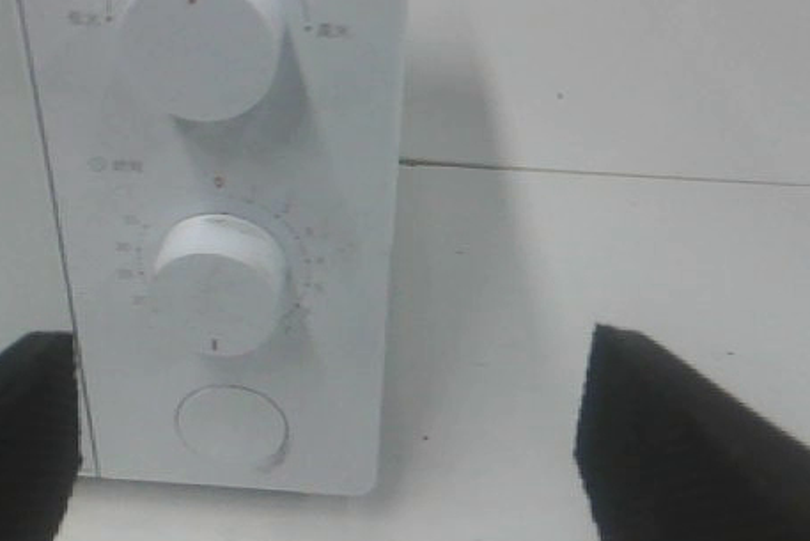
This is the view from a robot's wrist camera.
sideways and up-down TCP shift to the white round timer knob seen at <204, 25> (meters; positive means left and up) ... +0.026, +0.030
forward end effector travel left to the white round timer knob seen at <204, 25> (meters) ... 0.096
